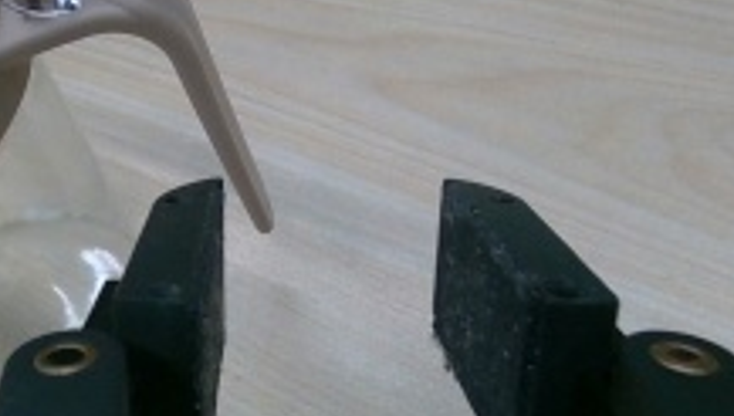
Checking: how far is point (49, 170) from my camera right now? Round it.
Answer: Point (49, 170) sits about 8 inches away.
In three-dimensional space, how far apart are point (502, 113) and point (49, 170)? Round it.
Answer: Looks like 5 inches.
Is the distance from the camera to point (468, 360) smaller than the distance from the camera to point (695, 174)? (Y/N)
Answer: Y
